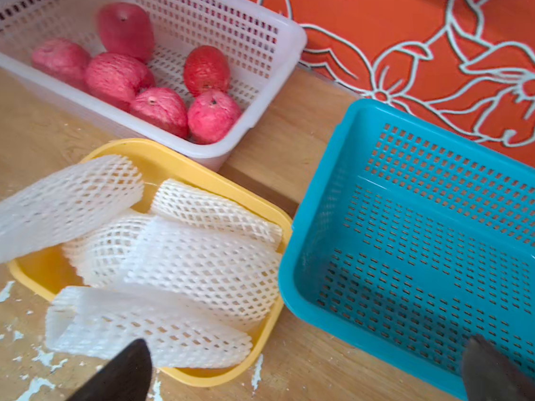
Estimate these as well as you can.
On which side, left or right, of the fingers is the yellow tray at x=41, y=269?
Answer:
left
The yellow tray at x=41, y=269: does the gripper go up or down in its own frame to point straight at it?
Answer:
down
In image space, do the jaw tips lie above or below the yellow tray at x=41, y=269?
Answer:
below
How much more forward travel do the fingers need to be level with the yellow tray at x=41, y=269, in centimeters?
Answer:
15.9 centimeters
